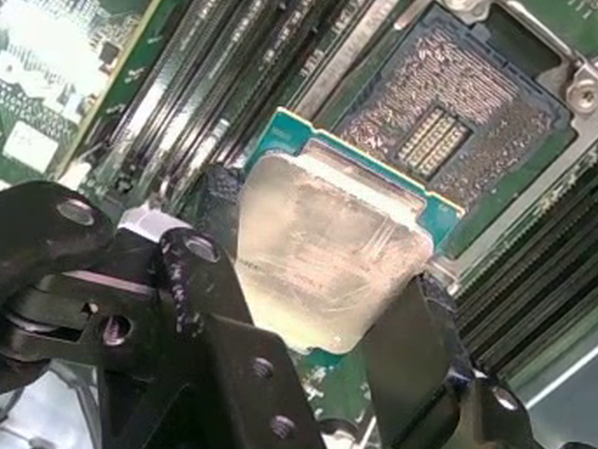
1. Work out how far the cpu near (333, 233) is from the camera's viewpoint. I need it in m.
0.144 meters
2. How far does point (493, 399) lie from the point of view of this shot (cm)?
11.8 centimeters
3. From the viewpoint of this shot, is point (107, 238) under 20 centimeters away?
Yes
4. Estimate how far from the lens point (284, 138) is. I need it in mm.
137 millimeters
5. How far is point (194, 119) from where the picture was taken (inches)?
7.8 inches
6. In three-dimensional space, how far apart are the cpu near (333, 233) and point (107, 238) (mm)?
53 millimeters
